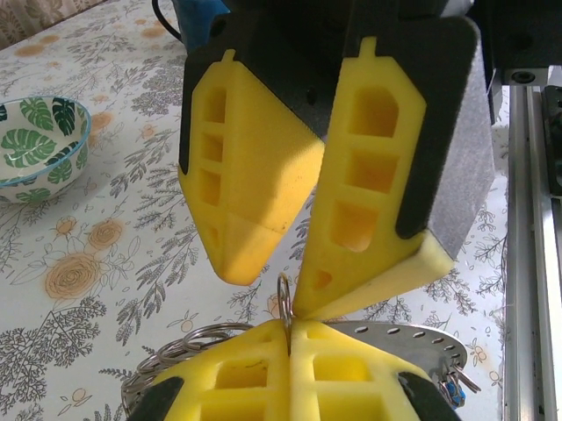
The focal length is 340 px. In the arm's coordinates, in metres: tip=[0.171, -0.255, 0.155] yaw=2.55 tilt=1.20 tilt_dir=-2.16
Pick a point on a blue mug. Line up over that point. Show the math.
Blue mug: pixel (196, 15)
Where the gripper would land: (290, 336)
Gap right in the picture: about -0.111 m
Gap up in the picture: about 0.430 m
Picture right, in the arm's axes = (cos(yaw), sin(yaw)) = (cos(2.55), sin(2.55)) = (-0.830, 0.558)
Picture up, in the arm's axes = (-sin(yaw), cos(yaw)) = (-0.558, -0.830)
Move = gap right * picture right + gap up * picture up = -0.111 * (-0.830, 0.558) + 0.430 * (-0.558, -0.830) = (-0.148, -0.419) m
New position = tip + move = (0.171, -0.255) + (-0.148, -0.419) = (0.023, -0.674) m
Length of the move = sqrt((-0.148)^2 + (-0.419)^2) = 0.444 m
Lined up to begin with (within 0.02 m)? 0.444 >= 0.02, so no
